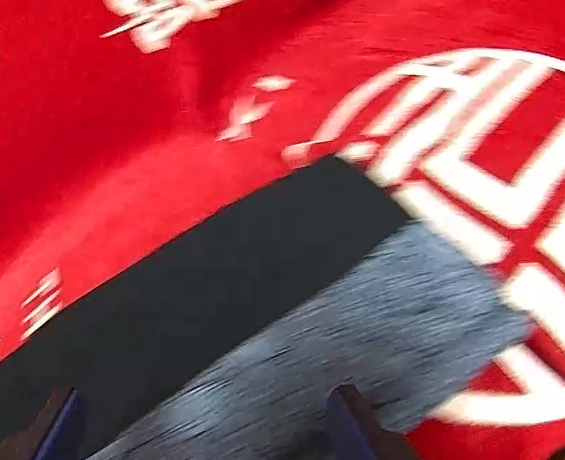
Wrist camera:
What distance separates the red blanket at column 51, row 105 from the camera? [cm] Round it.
around 40cm

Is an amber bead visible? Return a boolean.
false

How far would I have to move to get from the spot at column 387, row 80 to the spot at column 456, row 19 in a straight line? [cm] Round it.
around 13cm

